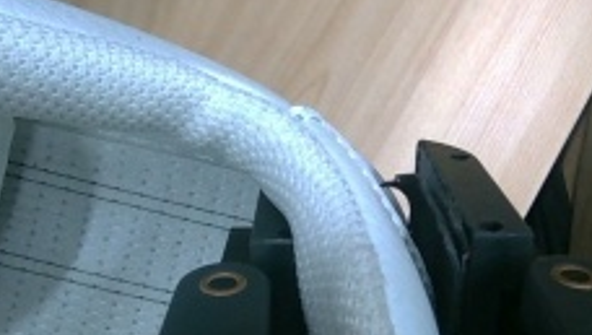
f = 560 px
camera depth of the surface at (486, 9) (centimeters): 28.9
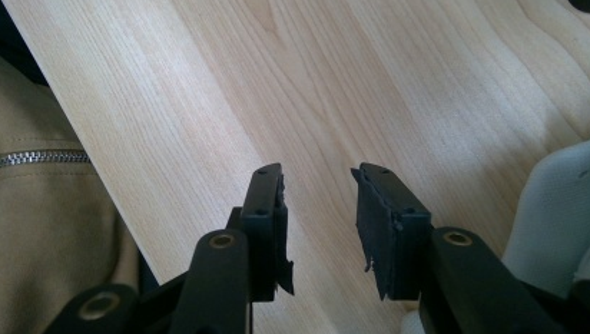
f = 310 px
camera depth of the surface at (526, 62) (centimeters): 14.7
